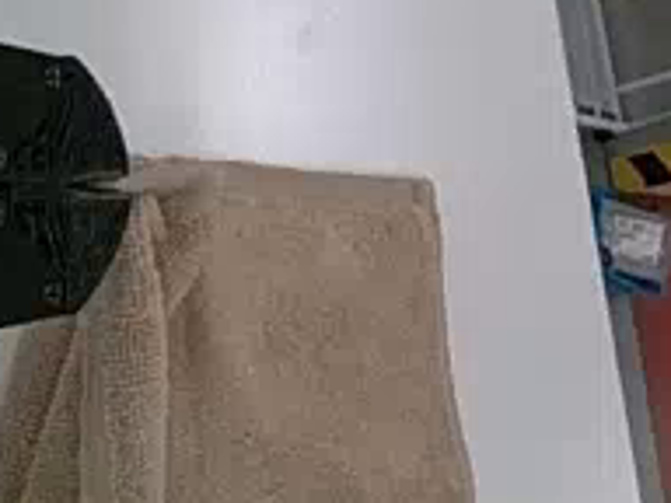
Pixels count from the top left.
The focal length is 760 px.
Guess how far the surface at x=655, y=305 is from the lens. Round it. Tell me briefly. It's about 219cm away.
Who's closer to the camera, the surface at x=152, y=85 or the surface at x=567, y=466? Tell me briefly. Looks like the surface at x=152, y=85.
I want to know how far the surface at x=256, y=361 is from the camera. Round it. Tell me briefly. Roughly 31cm from the viewpoint.
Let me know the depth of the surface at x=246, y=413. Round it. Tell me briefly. The depth is 30cm.
